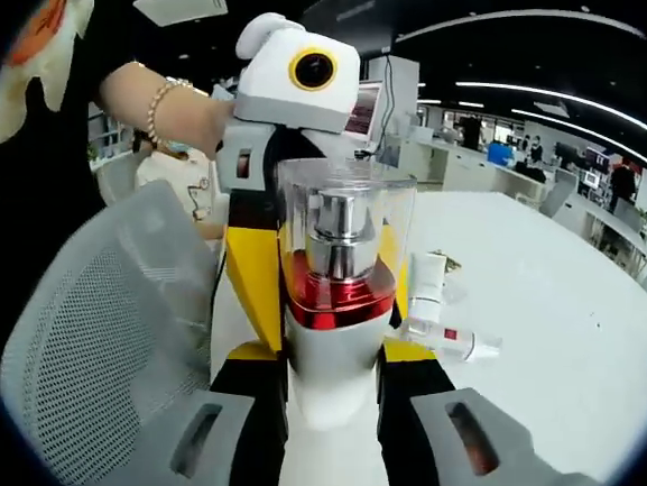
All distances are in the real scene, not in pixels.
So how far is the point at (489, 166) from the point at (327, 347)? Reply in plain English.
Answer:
Straight-line distance, the point at (489, 166) to the point at (327, 347): 2.802 meters.
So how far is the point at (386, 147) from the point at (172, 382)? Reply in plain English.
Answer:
Straight-line distance, the point at (386, 147) to the point at (172, 382): 4.398 meters.
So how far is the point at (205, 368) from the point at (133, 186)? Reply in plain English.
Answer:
Straight-line distance, the point at (205, 368) to the point at (133, 186): 0.713 meters.
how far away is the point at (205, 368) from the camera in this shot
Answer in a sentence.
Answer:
From where the picture was taken, the point at (205, 368) is about 0.218 meters away.
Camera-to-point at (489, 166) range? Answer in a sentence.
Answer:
The point at (489, 166) appears at a camera distance of 2.039 meters.
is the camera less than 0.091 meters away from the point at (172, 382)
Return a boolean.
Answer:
False
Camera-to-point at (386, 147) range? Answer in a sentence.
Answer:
From the lens, the point at (386, 147) is about 3.950 meters away.
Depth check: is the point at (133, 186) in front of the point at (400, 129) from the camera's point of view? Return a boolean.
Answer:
True
